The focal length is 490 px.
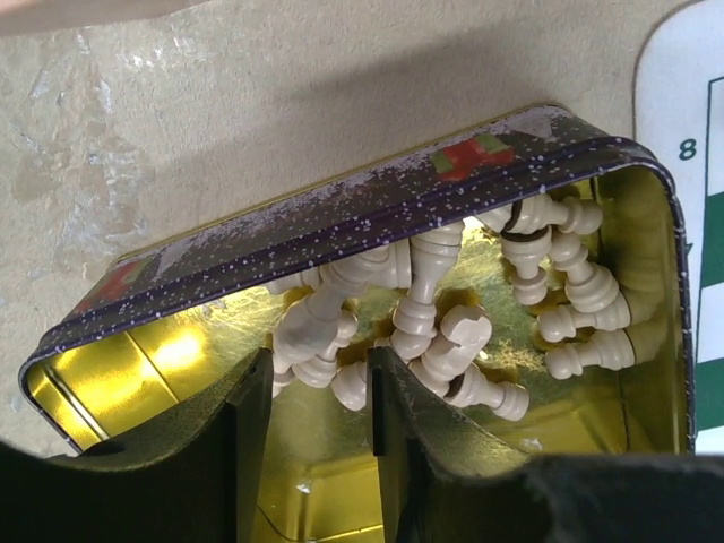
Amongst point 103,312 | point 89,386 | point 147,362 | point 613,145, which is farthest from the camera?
point 147,362

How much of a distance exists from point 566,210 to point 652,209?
0.102 ft

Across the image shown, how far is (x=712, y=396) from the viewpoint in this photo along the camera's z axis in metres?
0.202

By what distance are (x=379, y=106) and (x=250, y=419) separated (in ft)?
0.310

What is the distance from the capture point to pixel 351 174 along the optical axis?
15.2 cm

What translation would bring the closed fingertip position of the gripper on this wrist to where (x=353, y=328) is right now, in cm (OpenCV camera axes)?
(0.8, -0.7, 2.1)

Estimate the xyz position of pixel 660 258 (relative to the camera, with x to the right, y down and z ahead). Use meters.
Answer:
(0.074, -0.003, 0.121)

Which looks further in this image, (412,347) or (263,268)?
(412,347)

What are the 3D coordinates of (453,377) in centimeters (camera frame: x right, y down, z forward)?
(3.2, 3.7, 17.1)

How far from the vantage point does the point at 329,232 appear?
11.5 cm

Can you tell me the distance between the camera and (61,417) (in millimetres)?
134

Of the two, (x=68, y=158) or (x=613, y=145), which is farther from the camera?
(x=68, y=158)

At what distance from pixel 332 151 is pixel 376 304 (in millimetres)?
54

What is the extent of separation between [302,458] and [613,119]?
177mm

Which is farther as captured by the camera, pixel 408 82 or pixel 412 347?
pixel 412 347

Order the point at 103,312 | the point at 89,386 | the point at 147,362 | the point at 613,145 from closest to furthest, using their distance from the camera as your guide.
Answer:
1. the point at 613,145
2. the point at 103,312
3. the point at 89,386
4. the point at 147,362

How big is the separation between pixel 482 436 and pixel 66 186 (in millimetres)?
147

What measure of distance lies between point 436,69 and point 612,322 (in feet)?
0.322

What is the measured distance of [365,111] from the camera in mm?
145

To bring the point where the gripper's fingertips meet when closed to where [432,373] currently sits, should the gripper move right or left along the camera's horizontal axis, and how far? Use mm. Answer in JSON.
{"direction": "right", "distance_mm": 36}

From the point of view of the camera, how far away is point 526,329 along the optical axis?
0.586ft

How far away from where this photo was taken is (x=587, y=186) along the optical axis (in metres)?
0.149

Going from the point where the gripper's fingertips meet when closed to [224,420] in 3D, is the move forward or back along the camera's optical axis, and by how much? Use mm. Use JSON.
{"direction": "back", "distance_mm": 59}

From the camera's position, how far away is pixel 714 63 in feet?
0.457

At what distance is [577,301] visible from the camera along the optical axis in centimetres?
15.8

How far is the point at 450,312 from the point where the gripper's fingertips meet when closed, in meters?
0.047

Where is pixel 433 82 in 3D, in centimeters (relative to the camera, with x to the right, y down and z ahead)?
(2.1, -5.5, 14.1)
